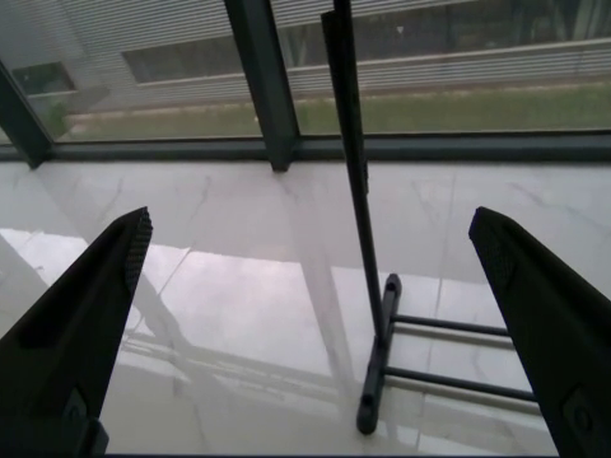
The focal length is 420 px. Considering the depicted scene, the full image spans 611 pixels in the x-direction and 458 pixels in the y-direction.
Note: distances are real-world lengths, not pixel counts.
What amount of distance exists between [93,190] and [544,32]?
139.0 centimetres

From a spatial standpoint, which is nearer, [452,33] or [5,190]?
[452,33]

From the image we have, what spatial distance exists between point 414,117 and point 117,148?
1095mm

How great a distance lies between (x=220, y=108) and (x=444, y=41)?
729 millimetres

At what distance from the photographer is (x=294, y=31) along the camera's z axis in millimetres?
1182

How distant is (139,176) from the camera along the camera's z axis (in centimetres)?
137.4

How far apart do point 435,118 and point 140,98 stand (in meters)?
1.03

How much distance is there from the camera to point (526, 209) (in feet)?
3.05

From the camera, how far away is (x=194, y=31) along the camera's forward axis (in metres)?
1.26

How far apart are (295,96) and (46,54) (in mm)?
988

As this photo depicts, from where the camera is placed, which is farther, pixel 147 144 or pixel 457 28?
pixel 147 144

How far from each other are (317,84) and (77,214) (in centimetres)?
88.8

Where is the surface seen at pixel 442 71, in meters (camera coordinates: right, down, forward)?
(0.364, -0.423, 1.154)

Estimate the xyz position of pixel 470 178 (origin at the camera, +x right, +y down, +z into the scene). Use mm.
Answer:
(392, -121, 1035)

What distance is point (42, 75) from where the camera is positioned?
1570 mm

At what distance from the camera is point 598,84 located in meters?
1.06

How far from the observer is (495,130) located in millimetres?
1207

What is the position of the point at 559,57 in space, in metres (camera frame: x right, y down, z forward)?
(0.611, -0.415, 1.058)

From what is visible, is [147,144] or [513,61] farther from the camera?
[147,144]

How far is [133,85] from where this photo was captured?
1.47 m

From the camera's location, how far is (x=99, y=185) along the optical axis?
1.41 m
